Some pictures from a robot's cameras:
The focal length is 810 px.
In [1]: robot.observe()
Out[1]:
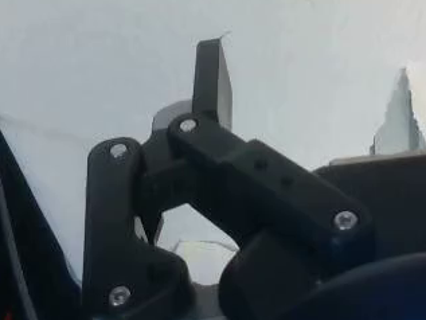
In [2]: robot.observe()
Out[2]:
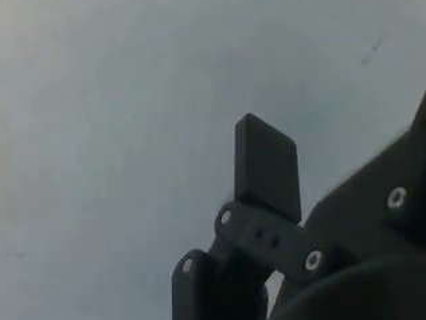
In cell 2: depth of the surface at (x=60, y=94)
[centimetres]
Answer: 37.9 centimetres.
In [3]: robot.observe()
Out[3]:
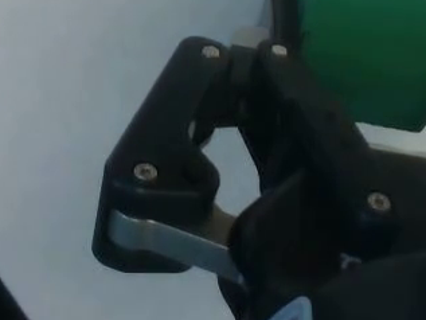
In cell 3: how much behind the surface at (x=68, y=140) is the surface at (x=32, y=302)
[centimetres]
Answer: 10.9 centimetres.
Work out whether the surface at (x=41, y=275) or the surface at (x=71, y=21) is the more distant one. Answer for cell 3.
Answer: The surface at (x=41, y=275).
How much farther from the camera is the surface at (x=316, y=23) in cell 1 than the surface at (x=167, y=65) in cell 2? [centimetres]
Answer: 28.4 centimetres.
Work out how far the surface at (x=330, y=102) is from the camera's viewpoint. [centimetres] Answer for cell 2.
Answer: 39.2 centimetres.
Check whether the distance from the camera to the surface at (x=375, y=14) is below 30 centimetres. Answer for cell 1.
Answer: Nope.
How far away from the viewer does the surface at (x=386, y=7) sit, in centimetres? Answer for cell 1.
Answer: 64.0 centimetres.
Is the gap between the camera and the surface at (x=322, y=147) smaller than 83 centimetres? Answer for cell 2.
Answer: Yep.
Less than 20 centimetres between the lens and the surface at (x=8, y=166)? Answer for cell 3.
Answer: Nope.
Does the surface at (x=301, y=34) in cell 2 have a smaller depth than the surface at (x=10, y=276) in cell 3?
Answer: Yep.
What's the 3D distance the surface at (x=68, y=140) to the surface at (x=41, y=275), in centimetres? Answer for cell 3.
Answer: 12.6 centimetres.
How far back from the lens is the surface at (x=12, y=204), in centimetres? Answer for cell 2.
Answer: 42.7 centimetres.
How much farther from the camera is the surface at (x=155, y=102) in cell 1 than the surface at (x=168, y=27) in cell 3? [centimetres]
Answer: 33.9 centimetres.
